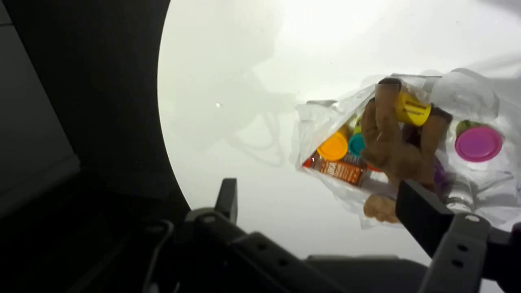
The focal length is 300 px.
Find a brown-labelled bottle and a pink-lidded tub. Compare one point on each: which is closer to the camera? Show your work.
Brown-labelled bottle: at (342, 171), depth ≈ 50.3 cm
Pink-lidded tub: at (478, 143), depth ≈ 39.6 cm
Depths: 39.6 < 50.3
Answer: pink-lidded tub
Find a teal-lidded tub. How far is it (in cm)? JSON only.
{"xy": [356, 144], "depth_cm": 46.5}
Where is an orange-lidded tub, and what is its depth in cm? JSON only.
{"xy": [333, 146], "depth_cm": 48.2}
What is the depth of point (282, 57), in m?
0.501
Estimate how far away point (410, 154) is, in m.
0.409
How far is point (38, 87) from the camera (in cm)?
208.9
